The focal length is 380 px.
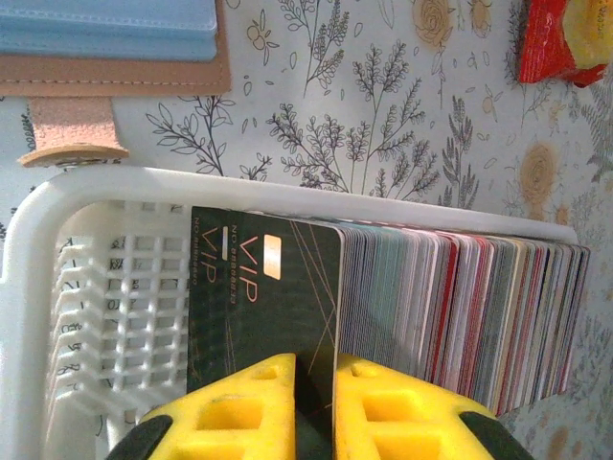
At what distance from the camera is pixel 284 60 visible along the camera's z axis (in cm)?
14.9

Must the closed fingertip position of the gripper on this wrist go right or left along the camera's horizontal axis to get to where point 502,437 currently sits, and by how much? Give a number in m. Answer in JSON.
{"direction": "right", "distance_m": 0.028}

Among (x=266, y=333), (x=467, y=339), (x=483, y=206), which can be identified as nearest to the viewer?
(x=266, y=333)

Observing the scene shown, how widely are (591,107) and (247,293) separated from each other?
0.316 metres

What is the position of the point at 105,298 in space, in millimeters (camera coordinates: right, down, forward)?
(-70, 24, 128)

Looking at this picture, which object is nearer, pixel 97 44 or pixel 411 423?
pixel 411 423

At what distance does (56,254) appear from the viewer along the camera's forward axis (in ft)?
0.287

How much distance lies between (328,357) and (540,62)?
225 mm

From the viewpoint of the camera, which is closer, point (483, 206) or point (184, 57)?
point (184, 57)

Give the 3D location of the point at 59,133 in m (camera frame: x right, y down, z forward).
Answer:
(-0.076, -0.029, 0.113)

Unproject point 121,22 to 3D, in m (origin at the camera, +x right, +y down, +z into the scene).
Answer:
(-0.056, -0.062, 0.110)

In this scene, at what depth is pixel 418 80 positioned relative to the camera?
18.8cm

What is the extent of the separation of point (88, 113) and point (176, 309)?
73mm

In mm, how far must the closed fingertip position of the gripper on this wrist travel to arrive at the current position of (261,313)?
21

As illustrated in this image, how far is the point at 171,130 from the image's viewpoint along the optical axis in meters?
0.132

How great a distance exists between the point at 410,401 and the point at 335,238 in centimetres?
3.5

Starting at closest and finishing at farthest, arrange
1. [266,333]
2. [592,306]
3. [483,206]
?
[266,333]
[483,206]
[592,306]

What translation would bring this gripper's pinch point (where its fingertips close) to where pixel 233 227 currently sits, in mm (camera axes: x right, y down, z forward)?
(-24, -36, 19)

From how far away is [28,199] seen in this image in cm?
8.2

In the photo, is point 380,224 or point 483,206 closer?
point 380,224

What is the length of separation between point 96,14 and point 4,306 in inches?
3.29

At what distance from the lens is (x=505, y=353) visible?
0.553ft

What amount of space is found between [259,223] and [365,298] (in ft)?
0.135

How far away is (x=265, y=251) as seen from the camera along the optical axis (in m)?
0.100

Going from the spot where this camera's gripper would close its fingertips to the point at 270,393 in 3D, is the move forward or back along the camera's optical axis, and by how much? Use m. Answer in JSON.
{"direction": "back", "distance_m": 0.023}

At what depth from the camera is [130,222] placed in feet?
0.424

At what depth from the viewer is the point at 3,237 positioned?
0.368ft
